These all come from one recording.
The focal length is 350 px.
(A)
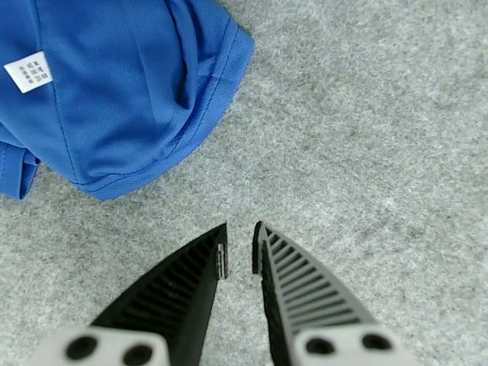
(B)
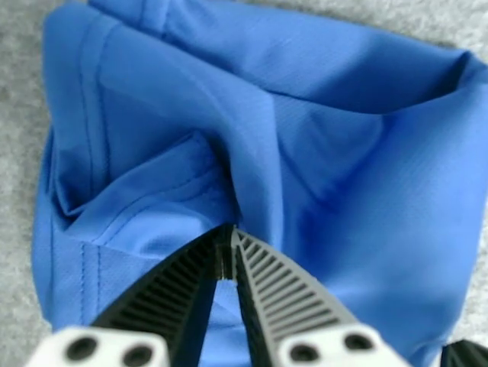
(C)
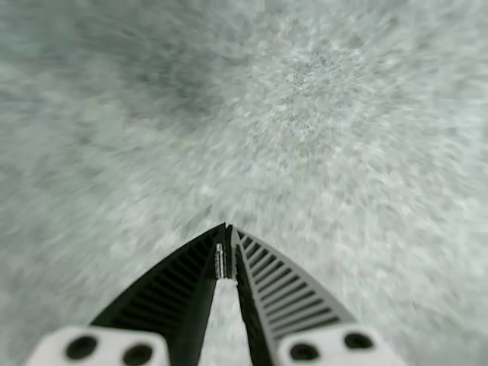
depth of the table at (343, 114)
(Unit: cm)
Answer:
13.8
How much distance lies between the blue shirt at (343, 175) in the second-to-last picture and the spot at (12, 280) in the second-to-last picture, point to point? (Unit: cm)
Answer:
16.4
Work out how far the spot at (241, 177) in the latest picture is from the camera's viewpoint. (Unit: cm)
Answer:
15.0
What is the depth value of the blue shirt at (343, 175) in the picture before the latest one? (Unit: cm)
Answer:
14.9
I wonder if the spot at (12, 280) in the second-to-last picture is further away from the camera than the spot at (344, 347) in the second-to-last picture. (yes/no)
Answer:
Yes.
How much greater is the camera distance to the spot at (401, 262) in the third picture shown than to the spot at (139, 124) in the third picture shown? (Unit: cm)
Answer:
2.5
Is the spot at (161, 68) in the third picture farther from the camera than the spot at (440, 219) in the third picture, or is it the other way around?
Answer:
spot at (440, 219) in the third picture
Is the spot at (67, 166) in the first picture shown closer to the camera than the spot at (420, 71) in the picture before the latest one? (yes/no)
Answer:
No.
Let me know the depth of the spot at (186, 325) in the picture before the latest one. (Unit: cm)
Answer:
8.5
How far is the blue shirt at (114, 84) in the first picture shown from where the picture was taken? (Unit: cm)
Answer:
15.8
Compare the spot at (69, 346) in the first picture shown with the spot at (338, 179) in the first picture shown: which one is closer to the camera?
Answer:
spot at (69, 346) in the first picture shown
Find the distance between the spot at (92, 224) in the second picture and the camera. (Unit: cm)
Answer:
14.9
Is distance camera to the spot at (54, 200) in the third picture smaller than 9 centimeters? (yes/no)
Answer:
No.
